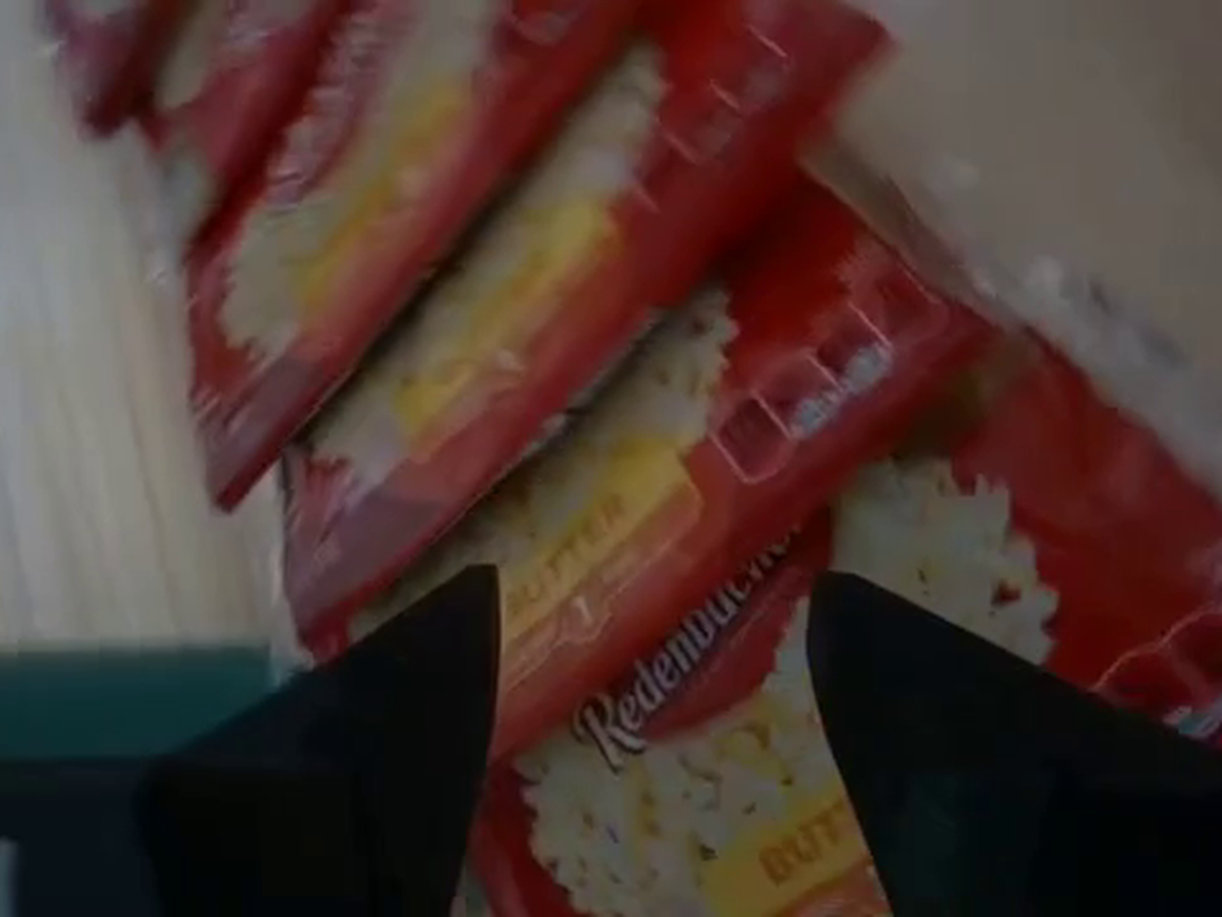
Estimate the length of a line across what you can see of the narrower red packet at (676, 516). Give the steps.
Real size ≈ 4.0 cm
Edges: (586, 414), (727, 575)
Size in the image = √((727 - 586)² + (575 - 414)²) = 214 px
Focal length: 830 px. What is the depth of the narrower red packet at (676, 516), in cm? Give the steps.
Depth = focal length × real size / size in the image = 830 × 4.0 / 214 = 15.5 cm
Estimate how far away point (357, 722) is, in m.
0.064
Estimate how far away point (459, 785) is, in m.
0.081
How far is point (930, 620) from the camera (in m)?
0.086
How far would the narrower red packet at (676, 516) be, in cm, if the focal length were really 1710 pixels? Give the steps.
Depth = focal length × real size / size in the image = 1710 × 4.0 / 214 = 32.0 cm
